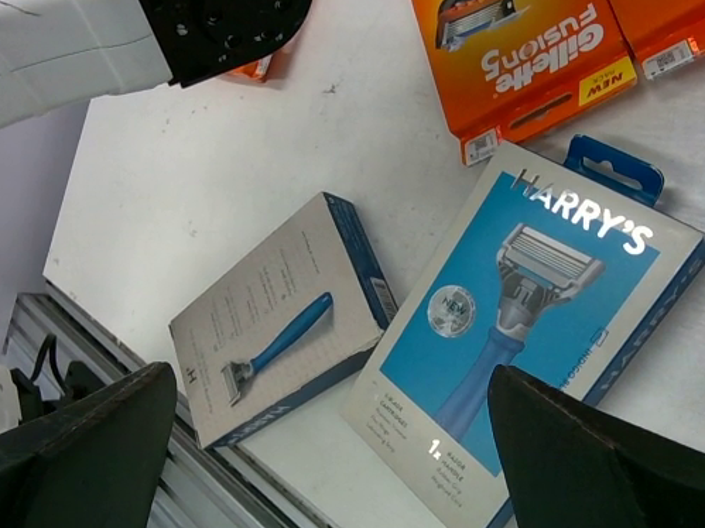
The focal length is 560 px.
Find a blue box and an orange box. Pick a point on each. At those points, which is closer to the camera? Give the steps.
Blue box: pixel (555, 273), depth ≈ 27.3 cm
Orange box: pixel (522, 36), depth ≈ 31.0 cm
Depths: 27.3 < 31.0
Answer: blue box
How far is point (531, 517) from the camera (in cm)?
11.5
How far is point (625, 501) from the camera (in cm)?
7.7
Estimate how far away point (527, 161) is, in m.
0.289
